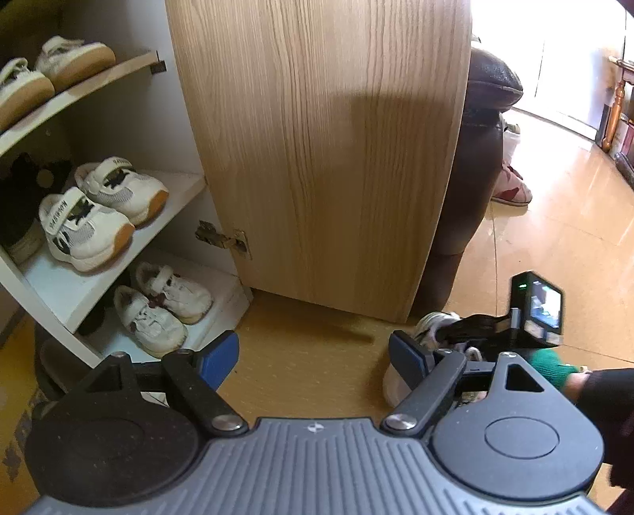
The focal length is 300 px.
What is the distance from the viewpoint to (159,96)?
10.92 inches

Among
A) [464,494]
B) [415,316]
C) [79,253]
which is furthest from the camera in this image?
[415,316]

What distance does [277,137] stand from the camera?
0.280 m

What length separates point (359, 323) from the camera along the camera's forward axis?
53.7 cm

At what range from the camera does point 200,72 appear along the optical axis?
0.241m

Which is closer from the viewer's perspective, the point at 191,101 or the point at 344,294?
the point at 191,101

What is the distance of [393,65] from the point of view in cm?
19.5

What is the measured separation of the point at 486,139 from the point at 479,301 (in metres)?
0.401

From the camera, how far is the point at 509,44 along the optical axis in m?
1.302

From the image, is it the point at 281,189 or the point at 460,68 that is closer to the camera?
the point at 460,68

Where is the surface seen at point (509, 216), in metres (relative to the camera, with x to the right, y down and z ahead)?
(0.572, -0.135, 0.738)

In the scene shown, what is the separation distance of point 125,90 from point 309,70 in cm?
25.9

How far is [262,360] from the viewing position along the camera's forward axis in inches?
19.41

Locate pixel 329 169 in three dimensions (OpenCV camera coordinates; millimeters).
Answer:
(14, -94, 290)

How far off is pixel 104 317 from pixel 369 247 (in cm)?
48.8

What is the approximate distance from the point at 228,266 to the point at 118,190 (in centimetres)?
24.7

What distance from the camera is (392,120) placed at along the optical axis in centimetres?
23.1

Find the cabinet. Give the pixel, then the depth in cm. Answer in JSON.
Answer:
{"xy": [99, 273], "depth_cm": 24.4}
